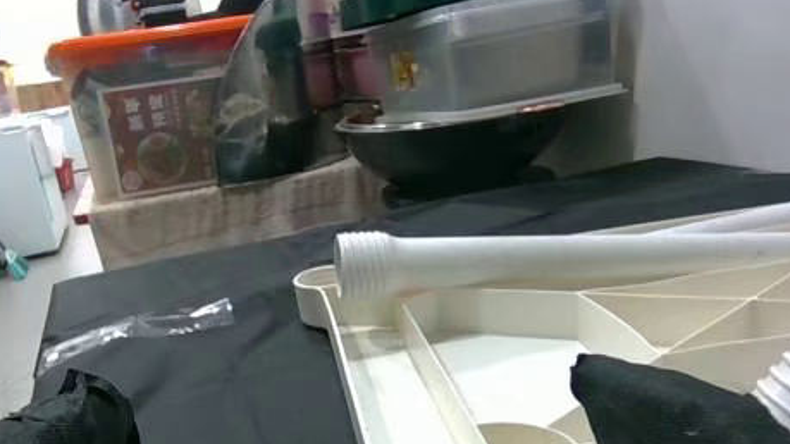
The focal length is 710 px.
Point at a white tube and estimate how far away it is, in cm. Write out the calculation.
Position in the image: (377, 264)
Edges: (336, 265), (749, 265)
Size in the image = 749 - 336 = 413 px
Actual size ~ 27.8 cm
Distance from the camera = focal length * actual size / size in the image = 710 * 27.8 / 413 = 47.8 cm
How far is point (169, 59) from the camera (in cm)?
118.6
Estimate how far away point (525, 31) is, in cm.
89.5
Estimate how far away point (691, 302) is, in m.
0.424
